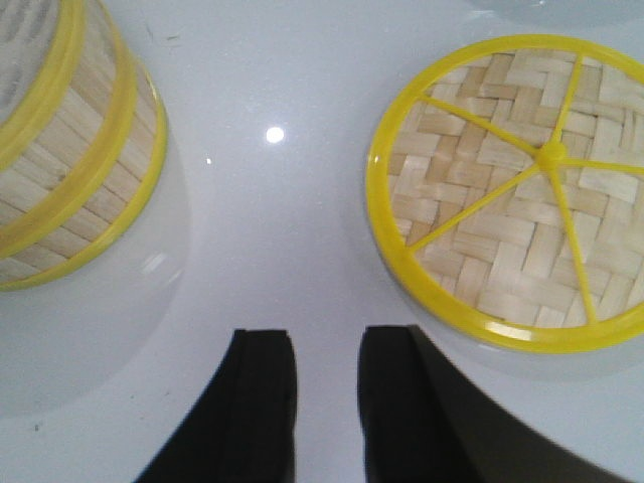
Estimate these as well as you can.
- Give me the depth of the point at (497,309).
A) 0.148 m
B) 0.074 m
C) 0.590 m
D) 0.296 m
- D
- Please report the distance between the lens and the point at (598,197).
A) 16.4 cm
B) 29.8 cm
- B
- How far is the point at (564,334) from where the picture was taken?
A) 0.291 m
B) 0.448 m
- A
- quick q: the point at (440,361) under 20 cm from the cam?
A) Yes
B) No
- A
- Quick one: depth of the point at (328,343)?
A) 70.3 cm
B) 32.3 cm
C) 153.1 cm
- B
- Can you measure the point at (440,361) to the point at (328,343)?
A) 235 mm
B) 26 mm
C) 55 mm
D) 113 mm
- A
